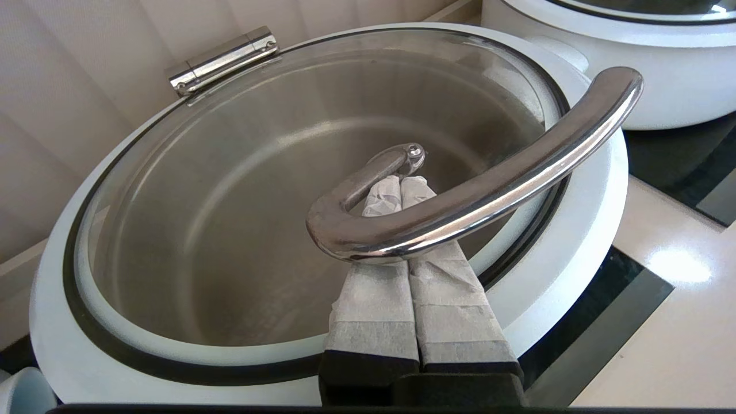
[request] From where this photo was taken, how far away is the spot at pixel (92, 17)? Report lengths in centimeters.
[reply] Roughly 26.6 cm
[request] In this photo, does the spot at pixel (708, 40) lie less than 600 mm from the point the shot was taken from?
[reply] Yes
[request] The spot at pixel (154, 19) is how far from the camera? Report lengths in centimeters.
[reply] Roughly 28.8 cm
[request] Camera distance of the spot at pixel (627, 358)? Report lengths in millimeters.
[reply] Roughly 271 mm
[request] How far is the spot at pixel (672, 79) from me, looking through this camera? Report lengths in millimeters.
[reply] Roughly 330 mm
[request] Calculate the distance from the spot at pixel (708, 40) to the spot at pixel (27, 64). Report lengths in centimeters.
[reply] Roughly 50.5 cm
